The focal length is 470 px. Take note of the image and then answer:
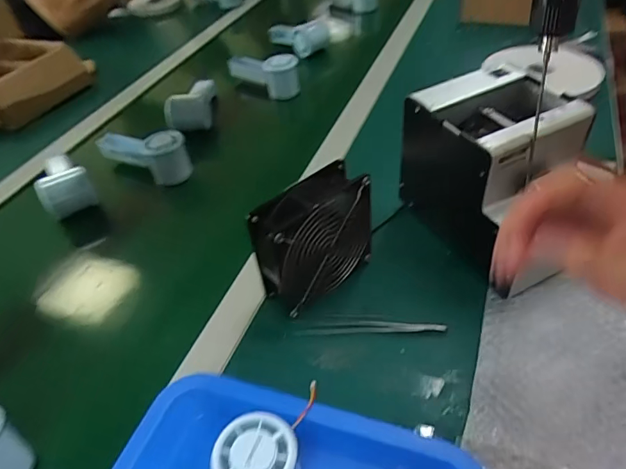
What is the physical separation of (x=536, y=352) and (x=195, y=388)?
29.7 centimetres

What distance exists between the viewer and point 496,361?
415 mm

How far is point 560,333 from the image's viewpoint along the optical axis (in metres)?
0.423

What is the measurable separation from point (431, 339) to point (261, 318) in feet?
0.546

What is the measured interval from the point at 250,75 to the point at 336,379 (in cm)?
59.7

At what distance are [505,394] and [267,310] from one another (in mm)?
230

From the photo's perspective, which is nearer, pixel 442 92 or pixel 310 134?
pixel 442 92

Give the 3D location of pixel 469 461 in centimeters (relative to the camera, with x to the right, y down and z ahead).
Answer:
(10.9, 15.7, 32.6)

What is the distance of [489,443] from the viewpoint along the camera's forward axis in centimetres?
36.5

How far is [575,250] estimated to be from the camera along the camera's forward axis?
284mm

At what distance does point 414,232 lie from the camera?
0.544m

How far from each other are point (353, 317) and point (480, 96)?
25.7cm

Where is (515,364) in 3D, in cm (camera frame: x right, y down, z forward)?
(17.7, 11.4, 41.1)

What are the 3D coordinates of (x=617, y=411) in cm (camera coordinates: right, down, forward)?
(24.2, 14.1, 37.3)

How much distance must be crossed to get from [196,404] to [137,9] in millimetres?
1467

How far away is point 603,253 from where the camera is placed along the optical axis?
282 millimetres

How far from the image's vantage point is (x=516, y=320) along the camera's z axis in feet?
1.432

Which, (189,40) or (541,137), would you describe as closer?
(541,137)

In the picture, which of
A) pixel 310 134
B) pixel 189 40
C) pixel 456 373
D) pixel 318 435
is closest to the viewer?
pixel 318 435

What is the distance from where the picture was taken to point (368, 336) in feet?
1.452

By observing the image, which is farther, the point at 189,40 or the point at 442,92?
the point at 189,40

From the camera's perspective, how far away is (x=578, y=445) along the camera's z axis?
360 millimetres

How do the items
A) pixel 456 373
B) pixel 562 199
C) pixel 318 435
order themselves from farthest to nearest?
pixel 456 373
pixel 318 435
pixel 562 199
